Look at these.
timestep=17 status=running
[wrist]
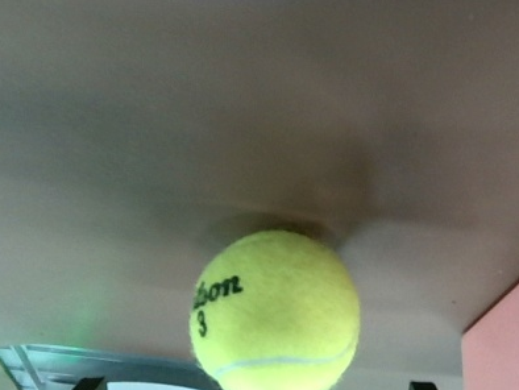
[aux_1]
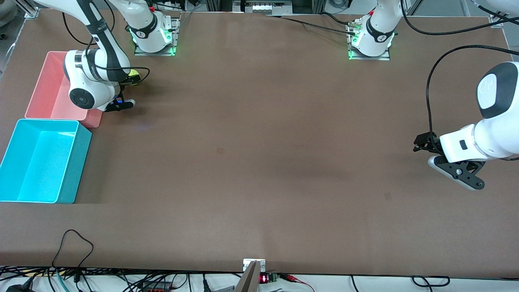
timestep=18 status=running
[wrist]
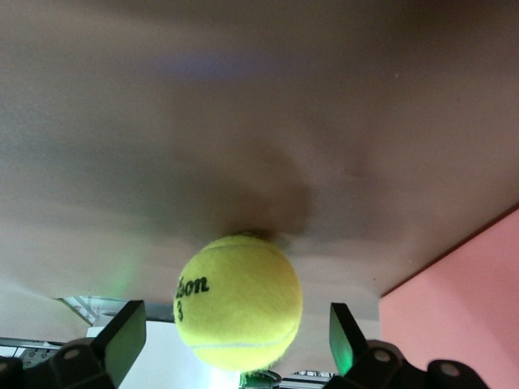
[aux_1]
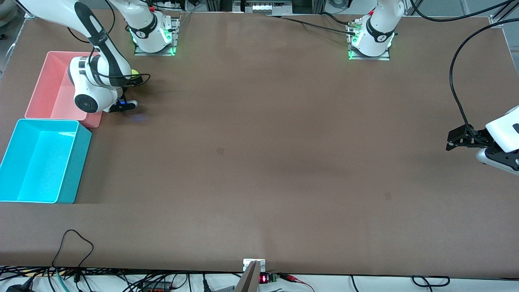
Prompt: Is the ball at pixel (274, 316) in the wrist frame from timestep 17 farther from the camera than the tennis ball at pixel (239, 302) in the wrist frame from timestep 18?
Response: Yes.

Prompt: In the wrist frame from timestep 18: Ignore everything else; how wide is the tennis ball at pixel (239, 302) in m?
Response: 0.063

